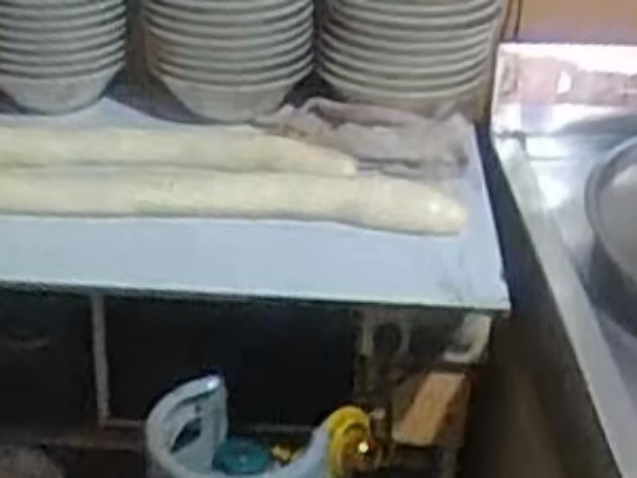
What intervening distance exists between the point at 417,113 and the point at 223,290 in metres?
0.38

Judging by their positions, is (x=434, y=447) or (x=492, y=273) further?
(x=434, y=447)

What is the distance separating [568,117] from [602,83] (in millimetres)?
61

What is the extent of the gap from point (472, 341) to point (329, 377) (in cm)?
17.0

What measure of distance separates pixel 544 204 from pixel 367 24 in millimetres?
321

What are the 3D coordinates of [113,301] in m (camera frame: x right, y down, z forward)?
(-0.215, 0.066, 1.236)

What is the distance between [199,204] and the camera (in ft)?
4.35

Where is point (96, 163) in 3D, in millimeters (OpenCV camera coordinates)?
(-262, -89, 1388)

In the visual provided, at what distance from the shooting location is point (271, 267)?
122.0 centimetres

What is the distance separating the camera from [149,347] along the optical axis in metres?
1.33

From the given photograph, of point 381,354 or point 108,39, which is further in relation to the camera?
point 108,39

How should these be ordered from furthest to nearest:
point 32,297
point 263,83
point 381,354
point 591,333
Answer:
1. point 591,333
2. point 263,83
3. point 381,354
4. point 32,297

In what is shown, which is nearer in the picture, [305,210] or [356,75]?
[305,210]

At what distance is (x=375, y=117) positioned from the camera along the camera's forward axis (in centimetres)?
143.3

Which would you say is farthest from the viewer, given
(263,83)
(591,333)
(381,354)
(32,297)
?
(591,333)

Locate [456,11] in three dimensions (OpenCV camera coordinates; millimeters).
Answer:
(175, -291, 1527)

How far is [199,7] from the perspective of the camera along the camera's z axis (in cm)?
147.8

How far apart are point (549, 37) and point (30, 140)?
0.67 metres

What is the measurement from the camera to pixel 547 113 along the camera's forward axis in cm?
150.3

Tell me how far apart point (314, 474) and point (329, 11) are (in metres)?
0.59

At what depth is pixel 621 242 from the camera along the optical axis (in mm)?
1448

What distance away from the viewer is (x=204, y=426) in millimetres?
1238

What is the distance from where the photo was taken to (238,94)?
59.14 inches
